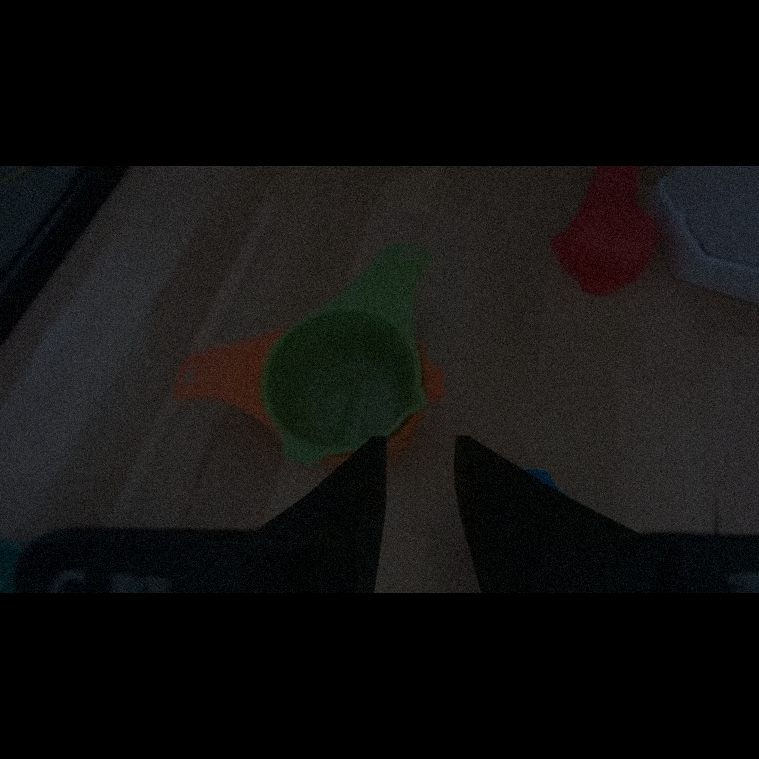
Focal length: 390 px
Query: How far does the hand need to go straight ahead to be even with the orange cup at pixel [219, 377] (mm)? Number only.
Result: 100
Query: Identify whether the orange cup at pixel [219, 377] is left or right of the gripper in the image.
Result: left
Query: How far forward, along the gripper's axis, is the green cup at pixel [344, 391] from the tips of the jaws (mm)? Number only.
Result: 123
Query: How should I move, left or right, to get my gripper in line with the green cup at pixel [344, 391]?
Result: left
